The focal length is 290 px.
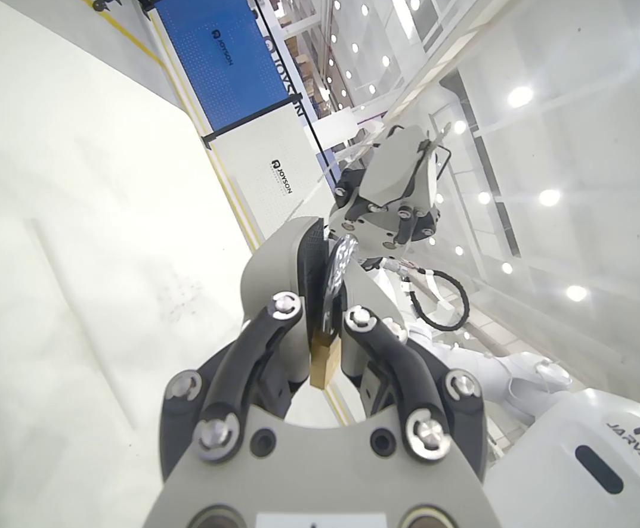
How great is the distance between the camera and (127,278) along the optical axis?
0.984 ft

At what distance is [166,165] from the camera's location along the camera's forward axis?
1.543ft

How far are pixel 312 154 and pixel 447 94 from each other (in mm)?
7197

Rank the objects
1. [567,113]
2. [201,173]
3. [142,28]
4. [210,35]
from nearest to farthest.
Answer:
[201,173], [142,28], [210,35], [567,113]

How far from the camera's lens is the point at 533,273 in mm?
7943

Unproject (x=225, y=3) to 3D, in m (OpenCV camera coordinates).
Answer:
(-0.970, -2.636, 2.632)

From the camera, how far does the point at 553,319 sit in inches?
321.24

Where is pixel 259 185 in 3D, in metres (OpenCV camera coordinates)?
(-0.679, -0.884, 3.187)

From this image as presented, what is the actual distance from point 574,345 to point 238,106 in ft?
34.051

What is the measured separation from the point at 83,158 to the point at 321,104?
9752mm

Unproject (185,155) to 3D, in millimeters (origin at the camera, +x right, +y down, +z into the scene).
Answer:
(-275, -220, 569)

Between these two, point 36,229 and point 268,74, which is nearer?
point 36,229

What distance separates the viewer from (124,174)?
352 mm

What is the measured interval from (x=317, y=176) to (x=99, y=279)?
3.044m

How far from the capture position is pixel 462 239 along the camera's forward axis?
9.160 m

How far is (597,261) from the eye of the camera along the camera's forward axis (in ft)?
20.802

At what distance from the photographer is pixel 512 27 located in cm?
563.3

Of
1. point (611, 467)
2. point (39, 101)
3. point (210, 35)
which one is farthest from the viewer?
point (210, 35)

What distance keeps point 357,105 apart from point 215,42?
23.210 feet

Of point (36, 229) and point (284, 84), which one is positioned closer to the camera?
point (36, 229)

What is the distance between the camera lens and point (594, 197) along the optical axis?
229.12 inches

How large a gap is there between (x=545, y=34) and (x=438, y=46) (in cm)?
234.3

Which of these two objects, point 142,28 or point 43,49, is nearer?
point 43,49
